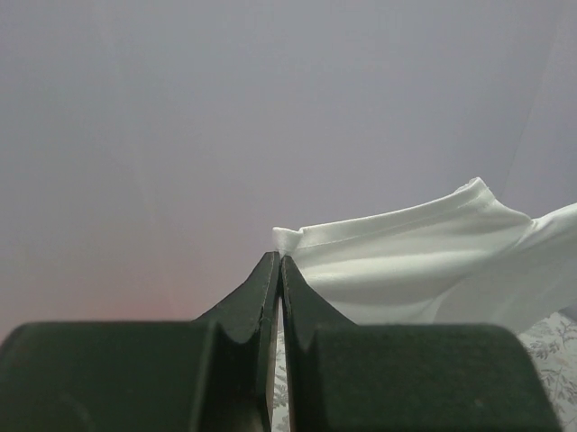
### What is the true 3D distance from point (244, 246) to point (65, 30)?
roughly 40.9 cm

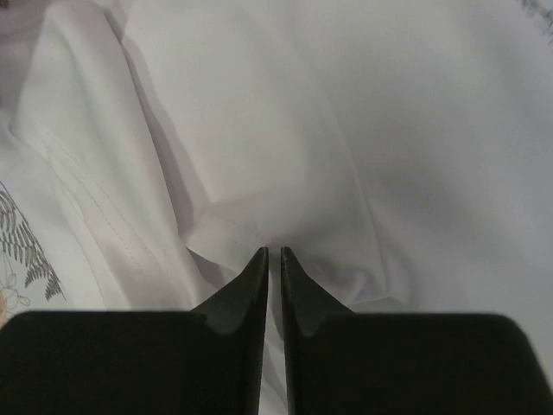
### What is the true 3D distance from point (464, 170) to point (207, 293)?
roughly 12.0 cm

